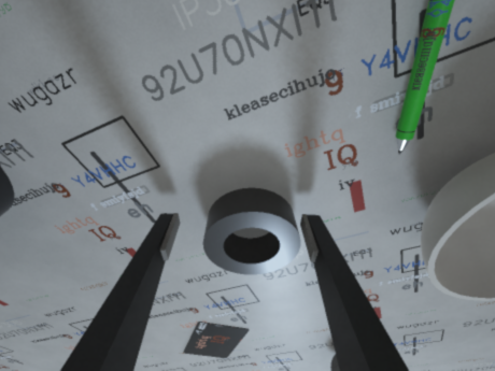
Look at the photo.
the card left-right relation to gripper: left
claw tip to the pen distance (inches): 4
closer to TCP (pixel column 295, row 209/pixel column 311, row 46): pixel column 295, row 209
